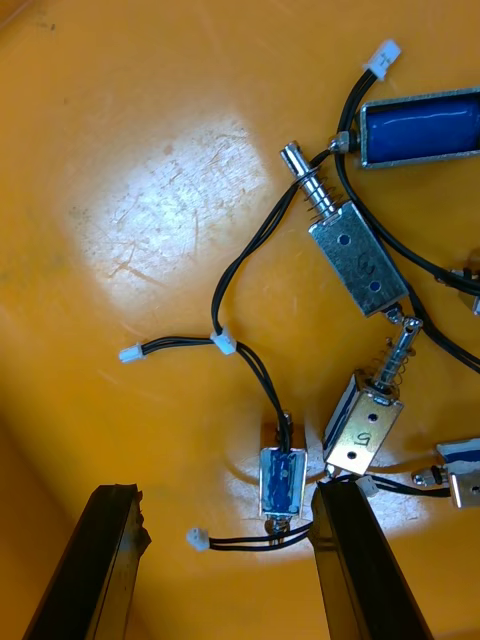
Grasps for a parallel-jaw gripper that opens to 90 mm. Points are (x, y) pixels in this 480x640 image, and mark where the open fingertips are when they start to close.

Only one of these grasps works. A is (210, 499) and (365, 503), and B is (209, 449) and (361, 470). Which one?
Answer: A

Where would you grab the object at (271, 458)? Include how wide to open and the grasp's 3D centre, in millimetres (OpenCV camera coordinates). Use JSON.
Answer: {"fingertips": [[234, 468], [337, 482]], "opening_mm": 38, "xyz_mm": [20, 60, 144]}

